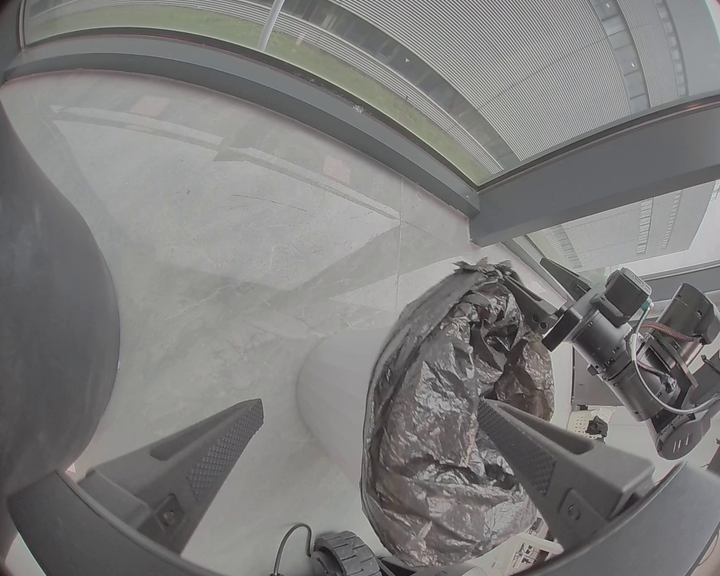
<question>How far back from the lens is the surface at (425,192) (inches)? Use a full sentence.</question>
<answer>In camera coordinates, the surface at (425,192) has a depth of 19.0 in.</answer>
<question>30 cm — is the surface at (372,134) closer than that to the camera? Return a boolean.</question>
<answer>False</answer>
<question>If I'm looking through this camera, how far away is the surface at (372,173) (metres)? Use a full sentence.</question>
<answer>The z-distance from the camera to the surface at (372,173) is 0.407 m.</answer>
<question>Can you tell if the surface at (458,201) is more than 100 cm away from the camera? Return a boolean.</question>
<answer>False</answer>
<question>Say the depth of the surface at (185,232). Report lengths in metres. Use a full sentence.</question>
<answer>From the lens, the surface at (185,232) is about 0.241 m away.</answer>
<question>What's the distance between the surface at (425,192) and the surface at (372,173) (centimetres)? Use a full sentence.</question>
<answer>The Euclidean distance from the surface at (425,192) to the surface at (372,173) measures 14.6 cm.</answer>
